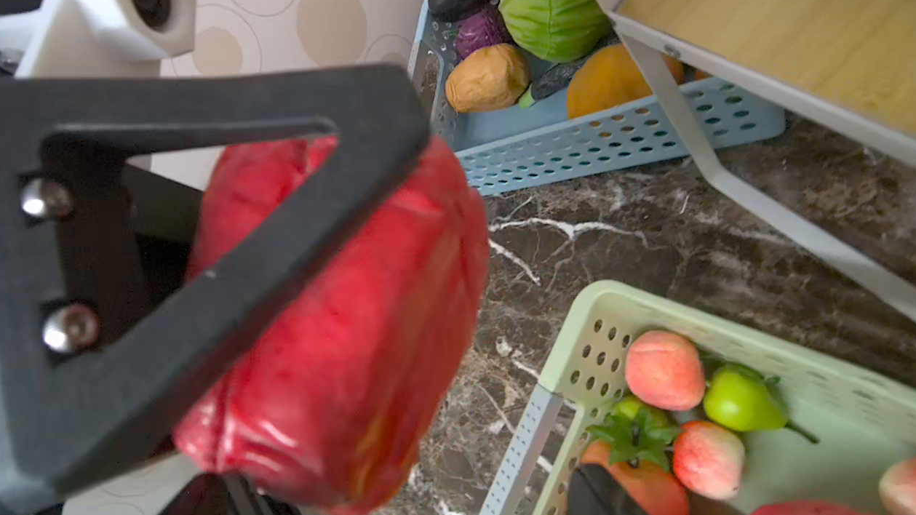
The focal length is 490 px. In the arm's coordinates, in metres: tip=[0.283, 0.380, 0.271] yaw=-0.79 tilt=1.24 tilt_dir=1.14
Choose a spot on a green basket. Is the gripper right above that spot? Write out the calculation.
Green basket: pixel (893, 409)
Going straight down, the gripper lands at: (395, 491)
Gap right in the picture ≈ 0.074 m
Gap up in the picture ≈ 0.034 m
Picture right, in the arm's axes = (cos(yaw), sin(yaw)) = (cos(-0.79), sin(-0.79)) = (0.704, -0.710)
Picture up, in the arm's axes = (-sin(yaw), cos(yaw)) = (0.710, 0.704)
Move = gap right × picture right + gap up × picture up = 0.074 × (0.704, -0.710) + 0.034 × (0.710, 0.704) = (0.076, -0.029) m
Goal = tip + move = (0.283, 0.380) + (0.076, -0.029) = (0.359, 0.351) m
Length of the move = √(0.076² + (-0.029)²) = 0.081 m
Lined up (within 0.02 m)? 0.081 ≥ 0.02, so no
